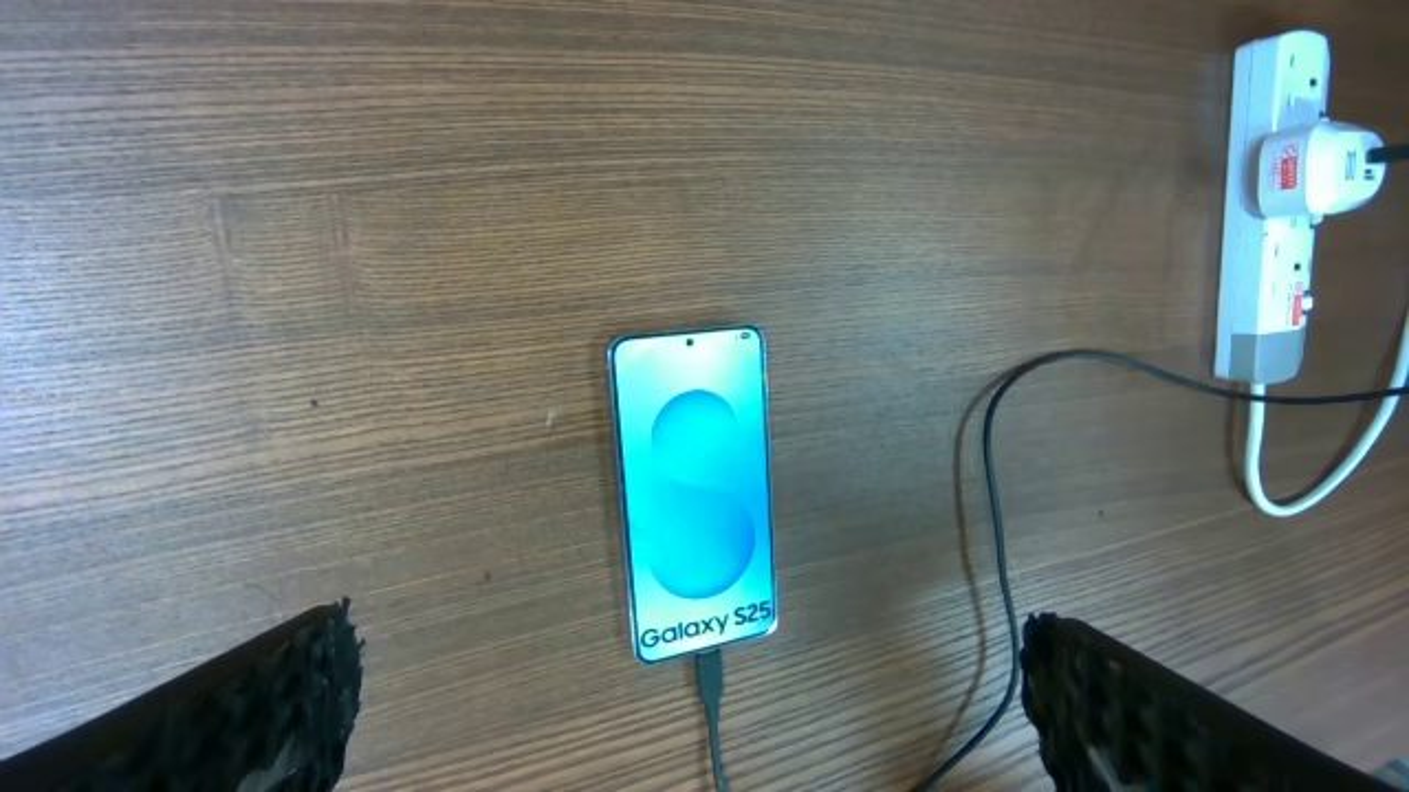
Operator: Taking x to grow rightward, would the offset dx = x_object - x_centre for the white power strip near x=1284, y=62 be negative or positive?
A) negative
B) positive
Robot: B) positive
Operator: If the photo were rotated 90 degrees counterclockwise, would the phone appear below or above the white power strip?
A) above
B) below
Robot: B) below
